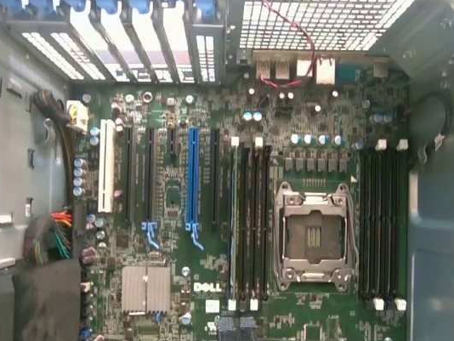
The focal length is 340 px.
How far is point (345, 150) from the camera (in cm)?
32.3
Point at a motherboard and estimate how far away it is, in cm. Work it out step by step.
Position in the image: (245, 200)
Edge pixels: (87, 222), (405, 222)
Apparent size = 405 - 87 = 318 px
Actual size ≈ 30.5 cm
Depth = focal length · actual size / apparent size = 340 · 30.5 / 318 = 32.6 cm
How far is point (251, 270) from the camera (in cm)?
31.8
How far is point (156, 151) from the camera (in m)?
0.32
